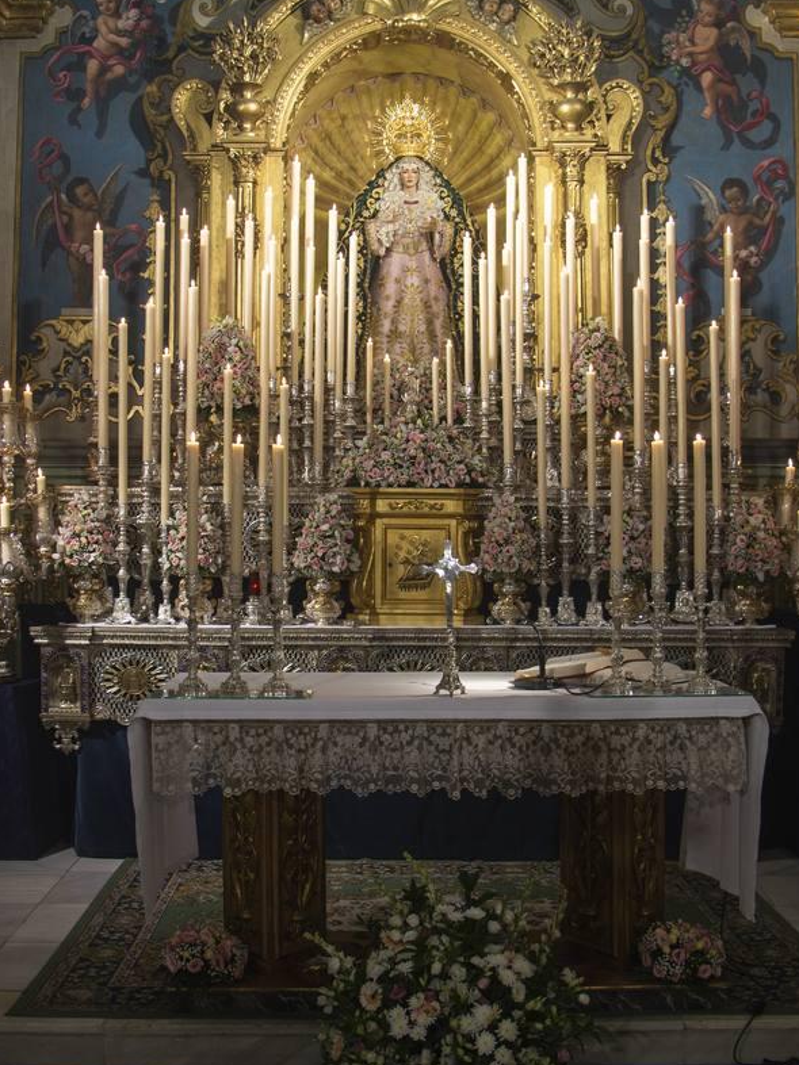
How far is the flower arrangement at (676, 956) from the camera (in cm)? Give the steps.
Endpoints: (639, 951), (724, 952)
True size: about 32.6 cm
Apparent size = sqrt((724 - 639)^2 + (952 - 951)^2) = 85 px
Focal length: about 1380 px
Depth = focal length * true size / apparent size = 1380 * 32.6 / 85 = 529.3 cm
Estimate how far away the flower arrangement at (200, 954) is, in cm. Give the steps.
Endpoints: (162, 955), (248, 955)
True size: about 33.1 cm
Apparent size = 248 - 162 = 86 px
Depth = focal length * true size / apparent size = 1380 * 33.1 / 86 = 531.1 cm
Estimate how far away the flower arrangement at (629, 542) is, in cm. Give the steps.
Endpoints: (627, 506), (627, 572)
True size: about 35.6 cm
Apparent size = 572 - 506 = 66 px
Depth = focal length * true size / apparent size = 1380 * 35.6 / 66 = 744.4 cm
